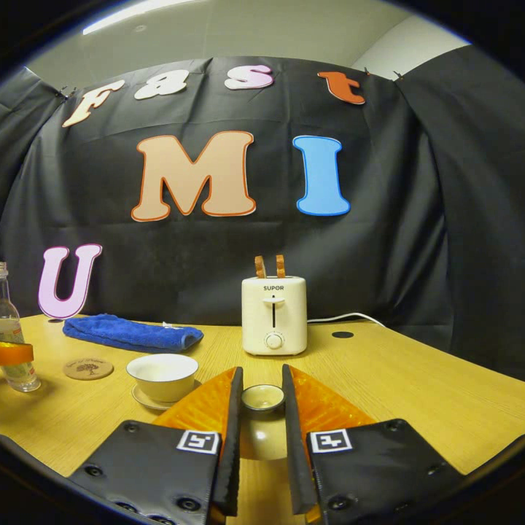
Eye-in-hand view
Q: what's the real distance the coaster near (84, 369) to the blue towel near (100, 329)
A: Approx. 20.5 cm.
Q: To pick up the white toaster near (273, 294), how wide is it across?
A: Approx. 12.2 cm.
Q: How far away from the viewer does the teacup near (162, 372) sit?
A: Approx. 25.5 cm.
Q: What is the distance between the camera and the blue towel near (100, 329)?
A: Approx. 44.8 cm.
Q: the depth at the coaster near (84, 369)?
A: Approx. 26.9 cm.
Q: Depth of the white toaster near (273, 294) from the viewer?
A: Approx. 42.1 cm.
